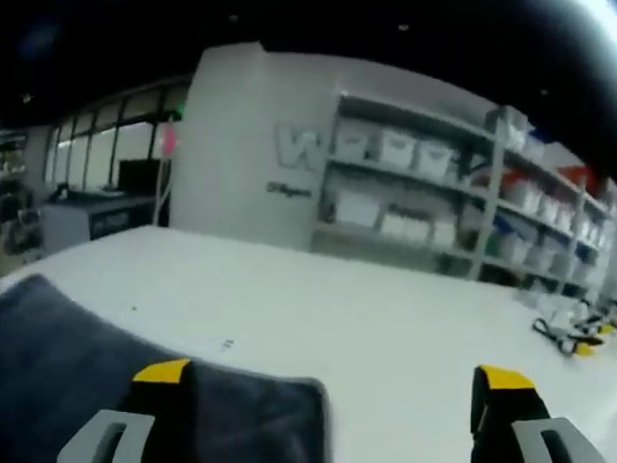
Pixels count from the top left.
Query: In this picture, how far from the camera is the point at (336, 61)? No need to be exact.
Result: 7 feet
Query: In this picture, how far from the camera is the point at (470, 240)? No need to be exact.
Result: 8 feet
Query: In this picture, how far from the camera is the point at (175, 217)? No need to be exact.
Result: 8 feet
Query: In this picture, how far from the camera is the point at (468, 249)? No need to be exact.
Result: 8 feet
Query: In this picture, how far from the camera is the point at (174, 159)? No need to be exact.
Result: 8 feet
Query: In this picture, how far from the camera is the point at (492, 229)? No need to be exact.
Result: 8 feet
